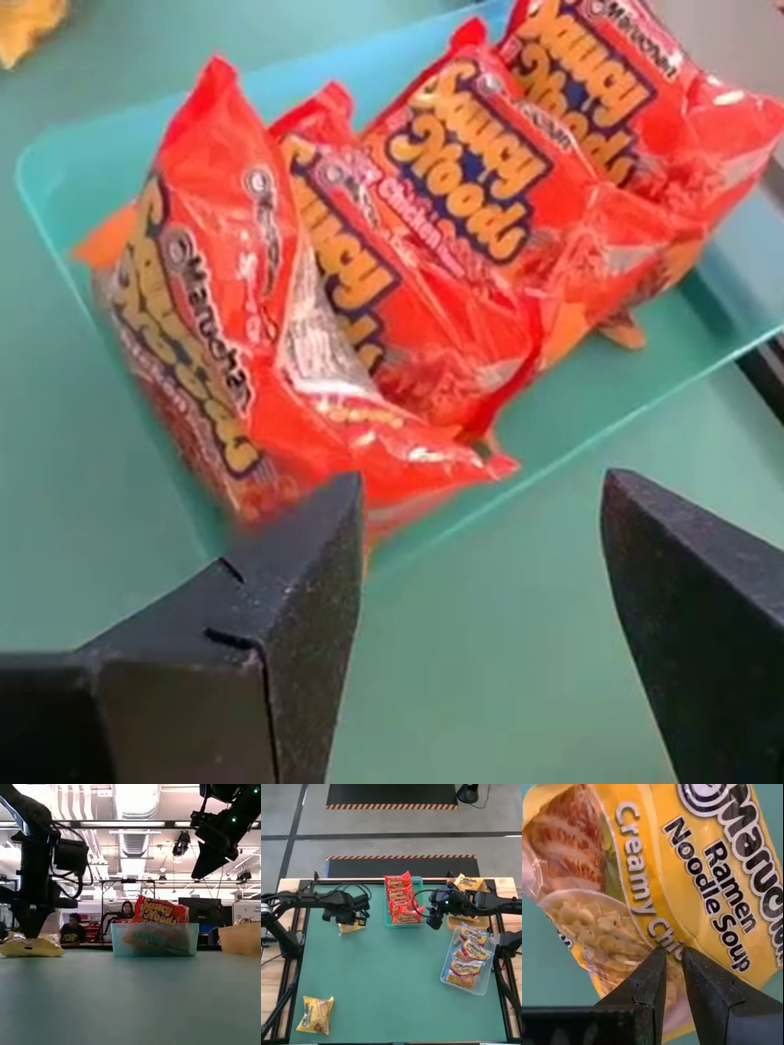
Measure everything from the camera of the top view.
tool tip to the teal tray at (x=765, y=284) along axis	20.7 cm
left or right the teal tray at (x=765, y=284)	Right
